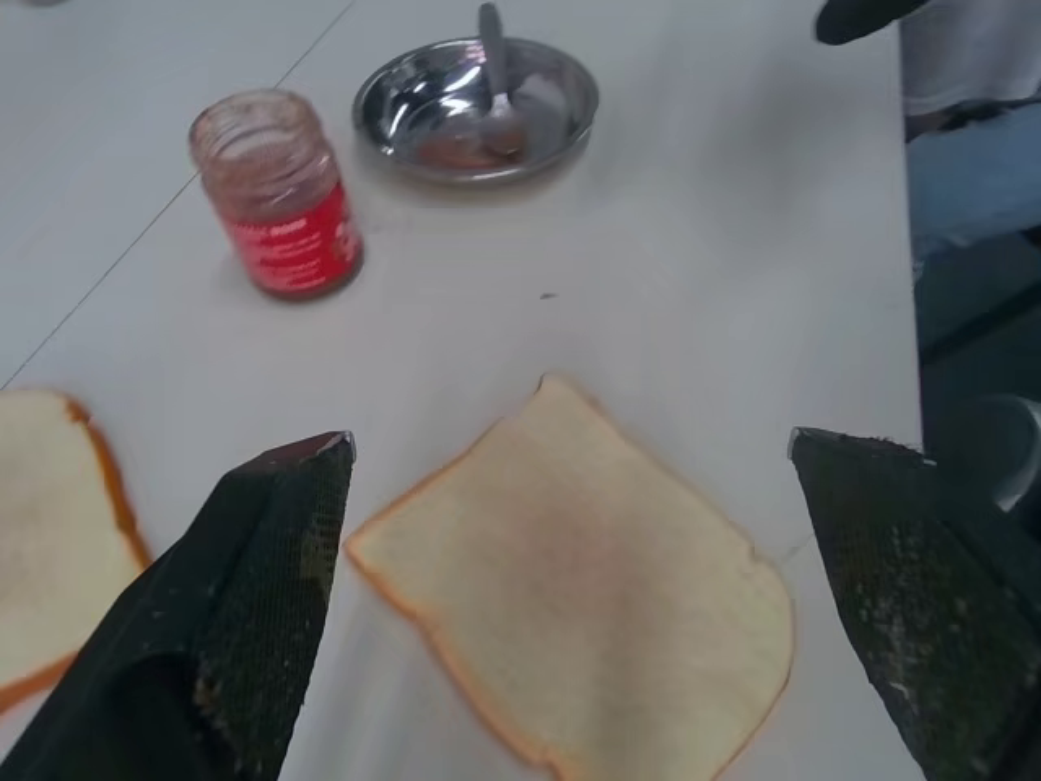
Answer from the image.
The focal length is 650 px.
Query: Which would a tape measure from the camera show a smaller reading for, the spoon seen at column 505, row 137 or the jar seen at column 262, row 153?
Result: The jar
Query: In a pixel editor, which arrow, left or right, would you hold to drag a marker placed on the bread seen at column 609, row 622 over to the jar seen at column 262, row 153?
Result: Left
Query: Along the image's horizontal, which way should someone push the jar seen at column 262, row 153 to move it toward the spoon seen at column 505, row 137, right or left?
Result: Right
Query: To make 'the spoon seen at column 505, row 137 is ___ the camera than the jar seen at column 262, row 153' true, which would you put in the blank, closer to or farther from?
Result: Farther from
